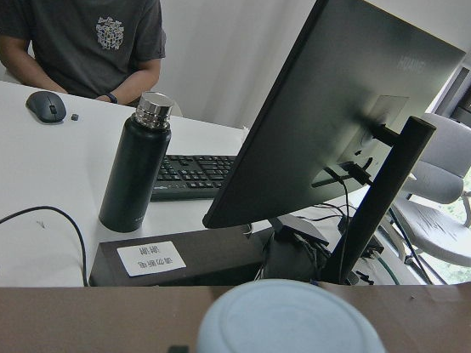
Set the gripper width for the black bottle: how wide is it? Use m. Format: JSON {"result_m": 0.066}
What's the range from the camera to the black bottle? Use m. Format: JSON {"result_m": 0.559}
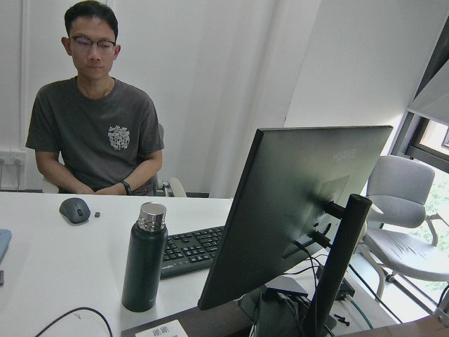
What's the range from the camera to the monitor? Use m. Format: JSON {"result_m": 0.506}
